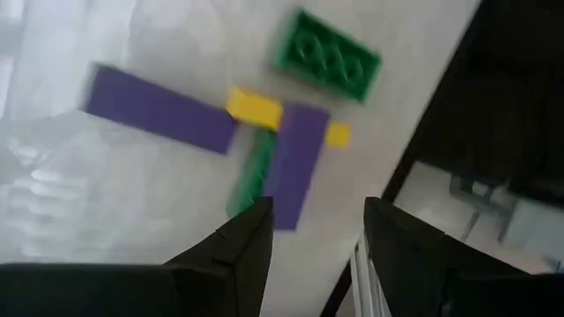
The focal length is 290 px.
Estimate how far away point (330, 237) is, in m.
0.252
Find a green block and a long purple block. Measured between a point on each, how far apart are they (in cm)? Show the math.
Green block: pixel (328, 57), depth ≈ 16.9 cm
Long purple block: pixel (159, 110), depth ≈ 14.5 cm
Difference across the image ≈ 9.7 cm
Depth difference = 16.9 − 14.5 = 2.4 cm
Total distance = √(difference across the image² + depth difference²) = √(9.7² + 2.4²) = 10.0 cm
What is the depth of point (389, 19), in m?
0.202
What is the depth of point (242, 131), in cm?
18.5
